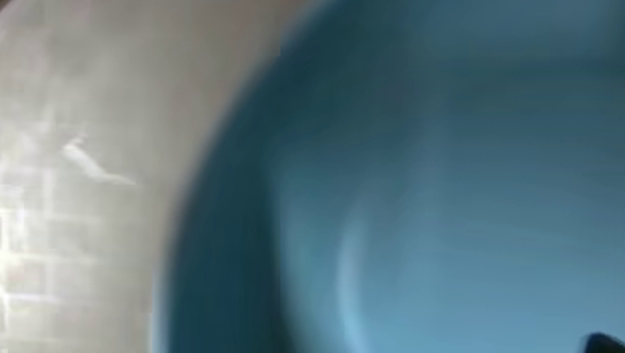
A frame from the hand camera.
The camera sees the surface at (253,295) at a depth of 16.9 centimetres.
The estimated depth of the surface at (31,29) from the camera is 16.3 centimetres.
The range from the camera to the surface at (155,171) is 17.3 centimetres.
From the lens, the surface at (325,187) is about 17.1 centimetres away.
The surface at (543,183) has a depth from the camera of 17.8 centimetres.
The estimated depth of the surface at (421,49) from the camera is 15.7 centimetres.
